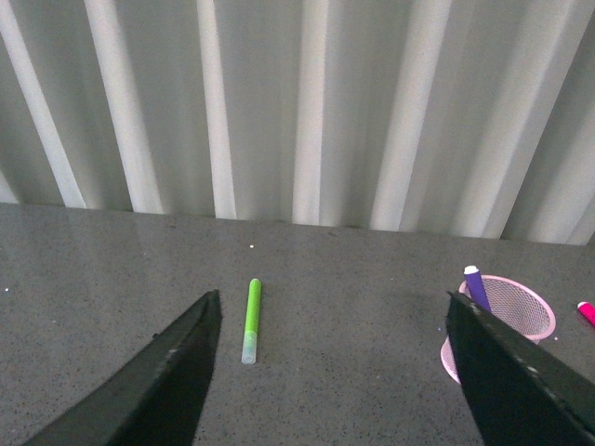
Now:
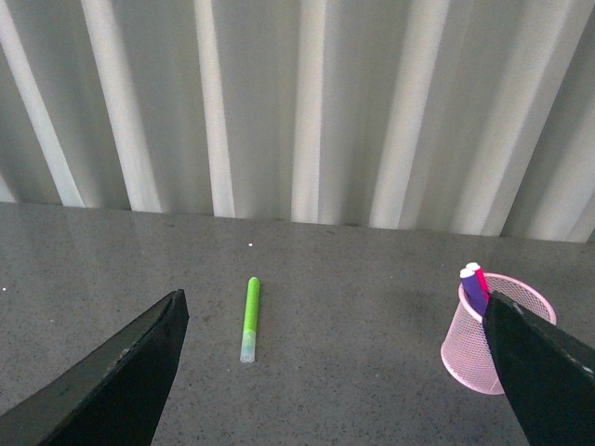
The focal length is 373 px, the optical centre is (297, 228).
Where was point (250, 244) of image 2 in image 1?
[251, 246]
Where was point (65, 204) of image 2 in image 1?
[67, 205]
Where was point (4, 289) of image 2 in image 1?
[6, 290]
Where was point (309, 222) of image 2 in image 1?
[310, 224]
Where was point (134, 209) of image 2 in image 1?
[136, 210]
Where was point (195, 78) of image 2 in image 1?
[197, 80]
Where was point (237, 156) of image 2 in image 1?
[239, 158]
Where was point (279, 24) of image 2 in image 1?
[281, 27]
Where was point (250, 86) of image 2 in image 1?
[252, 89]
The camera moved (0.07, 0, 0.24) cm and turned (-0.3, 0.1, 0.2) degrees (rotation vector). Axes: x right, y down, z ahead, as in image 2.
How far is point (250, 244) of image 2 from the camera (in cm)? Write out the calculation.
In image 1: (251, 246)
Lens distortion: small
Without the rotation = (251, 246) rotated by (0.3, -0.1, -0.2) degrees = (250, 244)
Parallax in x = 250 - 250 = 0 px, too small to triangulate
Depth ≈ 61.6 cm
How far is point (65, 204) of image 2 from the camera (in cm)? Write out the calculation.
In image 1: (67, 205)
Lens distortion: small
Without the rotation = (67, 205) rotated by (0.3, -0.1, -0.2) degrees = (66, 204)
Parallax in x = 66 - 65 = 1 px, too small to triangulate
Depth ≈ 70.0 cm
